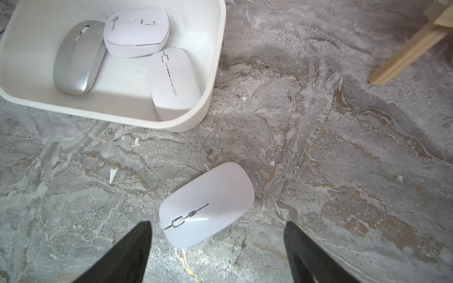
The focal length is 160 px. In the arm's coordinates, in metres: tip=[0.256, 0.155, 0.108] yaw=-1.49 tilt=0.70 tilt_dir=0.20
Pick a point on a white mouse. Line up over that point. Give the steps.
White mouse: at (208, 203)
Where the gripper would land: (225, 207)
Offset right in the picture ≈ -0.018 m
Offset up in the picture ≈ 0.003 m
Picture right, in the arm's axes = (cos(yaw), sin(yaw)) = (cos(-1.49), sin(-1.49)) = (0.081, -0.997)
Picture up, in the arm's axes = (-sin(yaw), cos(yaw)) = (0.997, 0.081)
Move = offset right * picture right + offset up * picture up = -0.018 * (0.081, -0.997) + 0.003 * (0.997, 0.081) = (0.002, 0.018) m
Goal = tip + move = (0.256, 0.155) + (0.002, 0.018) = (0.258, 0.173) m
Distance to move = sqrt(0.002^2 + 0.018^2) = 0.018 m
Already lined up (within 0.02 m)? 0.018 < 0.02, so yes
